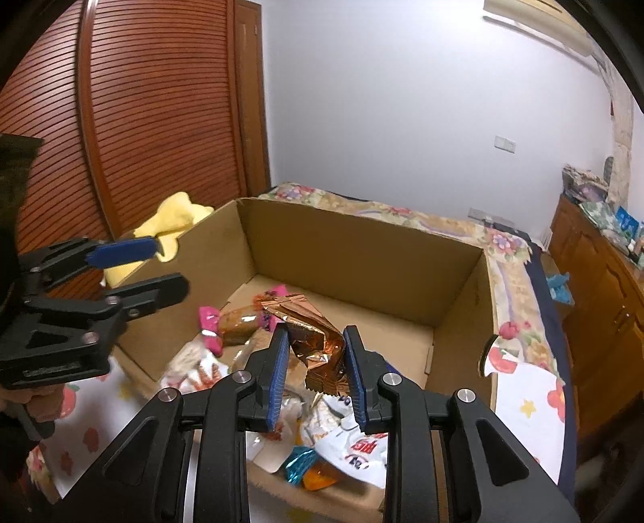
**I'd like to know the distance between the surface at (215, 199) and the surface at (300, 55).**
1.49 m

**Determine whether the surface at (329, 222) is positioned at a distance of less than 0.7 m from the camera. Write 1 for yes and 0 for no.**
1

**When you look at this photo, can you tell me which of the two, the surface at (163, 375) or the surface at (300, 55), is positioned farther away from the camera that took it?**
the surface at (300, 55)

